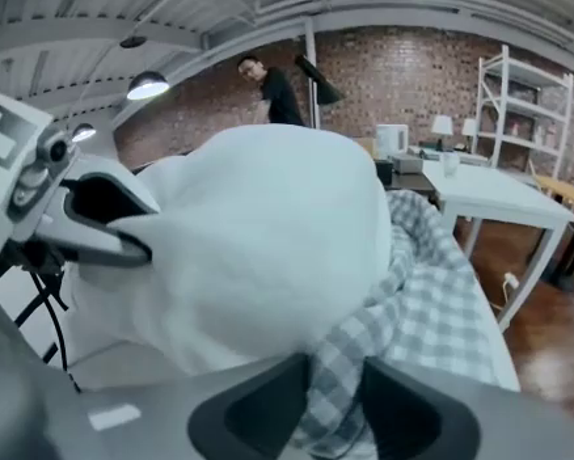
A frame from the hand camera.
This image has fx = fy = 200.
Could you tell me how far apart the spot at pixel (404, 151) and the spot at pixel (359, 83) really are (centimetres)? It's about 187.6 centimetres.
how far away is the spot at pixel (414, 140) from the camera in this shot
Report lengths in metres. The depth is 2.222 metres.
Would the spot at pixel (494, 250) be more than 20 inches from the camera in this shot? Yep.
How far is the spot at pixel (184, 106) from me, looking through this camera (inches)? 140.0 inches, roughly.
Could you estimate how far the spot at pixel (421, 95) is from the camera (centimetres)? 194.9 centimetres from the camera.
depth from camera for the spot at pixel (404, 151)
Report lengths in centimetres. 106.9 centimetres.
